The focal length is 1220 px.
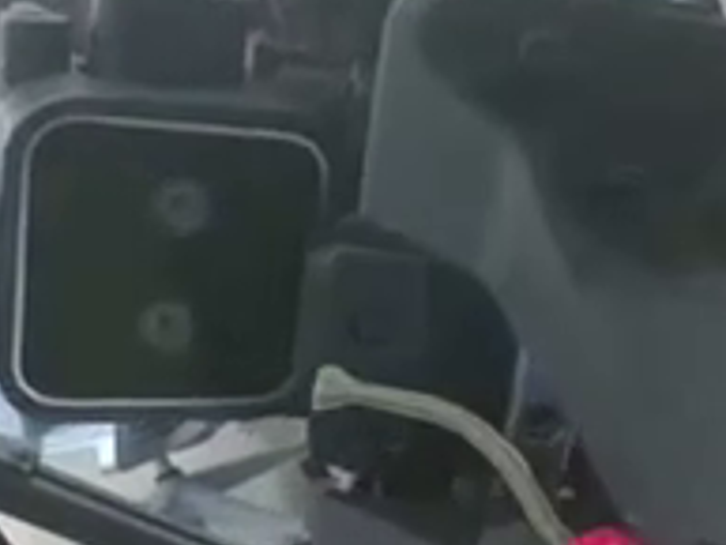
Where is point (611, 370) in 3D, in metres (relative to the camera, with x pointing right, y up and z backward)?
(0.022, -0.009, -0.106)

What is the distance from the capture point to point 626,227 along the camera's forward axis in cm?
12.5

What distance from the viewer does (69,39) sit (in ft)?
0.62

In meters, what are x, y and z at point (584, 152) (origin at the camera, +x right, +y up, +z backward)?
(0.025, 0.013, -0.135)

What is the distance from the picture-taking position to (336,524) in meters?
0.17

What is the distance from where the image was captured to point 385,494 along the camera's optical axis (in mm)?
169

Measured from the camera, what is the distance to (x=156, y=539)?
55.9cm

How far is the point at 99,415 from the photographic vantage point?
18.9 cm

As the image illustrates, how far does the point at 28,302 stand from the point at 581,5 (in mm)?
91

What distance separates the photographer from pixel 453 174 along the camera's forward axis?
142 millimetres

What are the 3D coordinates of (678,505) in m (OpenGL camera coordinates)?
(0.024, -0.018, -0.090)

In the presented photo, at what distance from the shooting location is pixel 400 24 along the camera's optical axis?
0.14 meters

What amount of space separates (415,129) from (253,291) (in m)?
0.06

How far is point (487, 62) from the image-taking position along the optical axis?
0.464ft

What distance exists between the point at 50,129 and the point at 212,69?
0.03 meters
